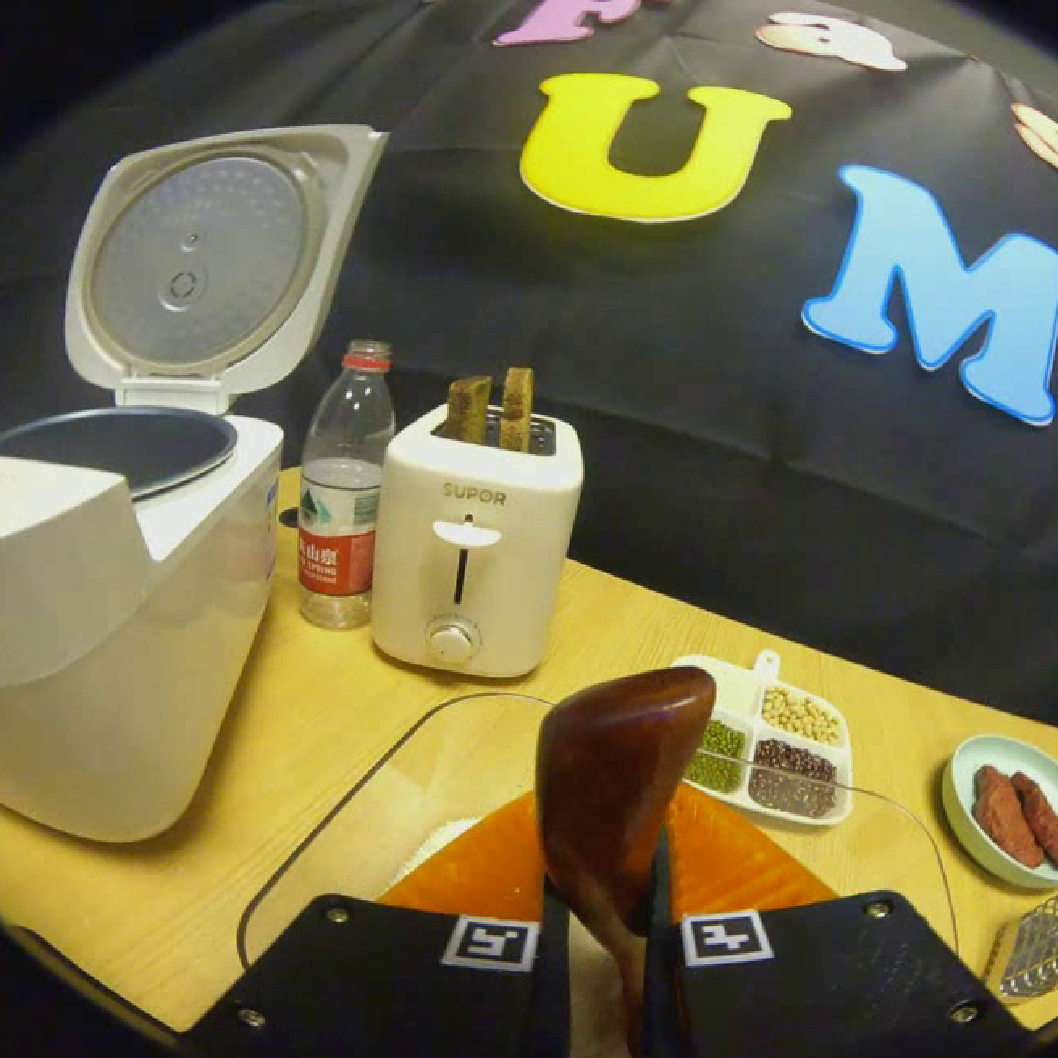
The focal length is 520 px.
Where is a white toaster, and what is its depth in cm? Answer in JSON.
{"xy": [480, 501], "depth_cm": 27.0}
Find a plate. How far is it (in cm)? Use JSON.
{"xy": [997, 751], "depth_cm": 35.5}
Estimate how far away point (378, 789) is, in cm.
23.5
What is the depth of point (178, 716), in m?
0.152
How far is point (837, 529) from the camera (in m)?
0.561
